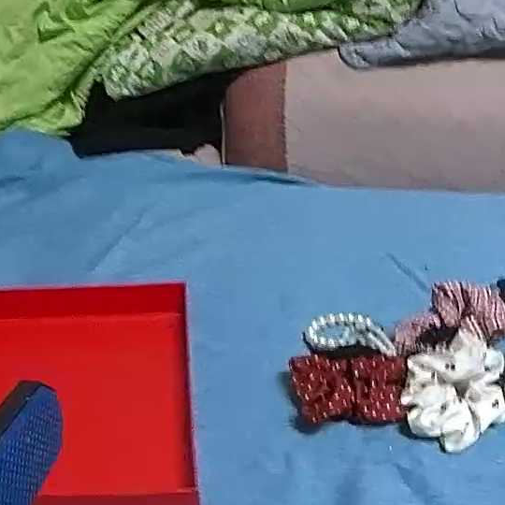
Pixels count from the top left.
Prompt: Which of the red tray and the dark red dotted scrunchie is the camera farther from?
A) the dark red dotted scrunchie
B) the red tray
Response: B) the red tray

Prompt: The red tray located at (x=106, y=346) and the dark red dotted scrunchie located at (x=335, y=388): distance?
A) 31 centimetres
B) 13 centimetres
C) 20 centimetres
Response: C) 20 centimetres

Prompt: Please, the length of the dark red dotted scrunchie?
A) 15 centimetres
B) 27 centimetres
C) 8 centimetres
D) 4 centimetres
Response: C) 8 centimetres

